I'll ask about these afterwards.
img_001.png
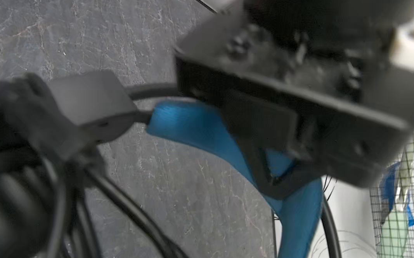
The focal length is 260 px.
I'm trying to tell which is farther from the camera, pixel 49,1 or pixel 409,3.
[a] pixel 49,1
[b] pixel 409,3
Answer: a
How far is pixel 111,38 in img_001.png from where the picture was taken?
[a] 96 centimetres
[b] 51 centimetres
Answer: b
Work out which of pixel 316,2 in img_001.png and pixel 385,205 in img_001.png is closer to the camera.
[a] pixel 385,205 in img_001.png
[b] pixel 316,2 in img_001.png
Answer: b
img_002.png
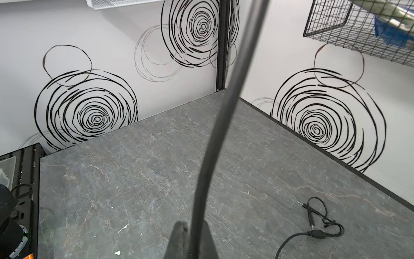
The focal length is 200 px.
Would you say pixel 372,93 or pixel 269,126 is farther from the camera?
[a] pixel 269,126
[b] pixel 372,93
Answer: a
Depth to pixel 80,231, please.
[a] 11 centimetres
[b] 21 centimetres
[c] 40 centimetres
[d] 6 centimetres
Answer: c
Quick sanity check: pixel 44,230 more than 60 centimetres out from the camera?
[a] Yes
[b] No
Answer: b
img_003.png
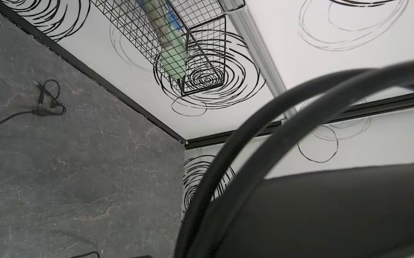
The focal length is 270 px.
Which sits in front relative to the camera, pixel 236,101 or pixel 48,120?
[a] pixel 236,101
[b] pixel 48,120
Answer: b
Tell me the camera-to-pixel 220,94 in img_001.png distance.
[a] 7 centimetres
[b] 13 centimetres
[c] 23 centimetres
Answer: a
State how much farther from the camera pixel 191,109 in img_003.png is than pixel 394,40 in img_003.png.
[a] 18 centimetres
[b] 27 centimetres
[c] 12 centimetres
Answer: b
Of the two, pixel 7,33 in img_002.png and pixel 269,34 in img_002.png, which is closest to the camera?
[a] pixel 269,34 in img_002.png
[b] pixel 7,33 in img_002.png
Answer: b
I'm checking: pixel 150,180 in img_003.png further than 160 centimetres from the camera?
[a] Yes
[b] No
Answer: b
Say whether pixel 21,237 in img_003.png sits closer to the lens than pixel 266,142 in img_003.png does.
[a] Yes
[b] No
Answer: b
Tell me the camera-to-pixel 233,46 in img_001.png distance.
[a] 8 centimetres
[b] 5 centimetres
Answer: a
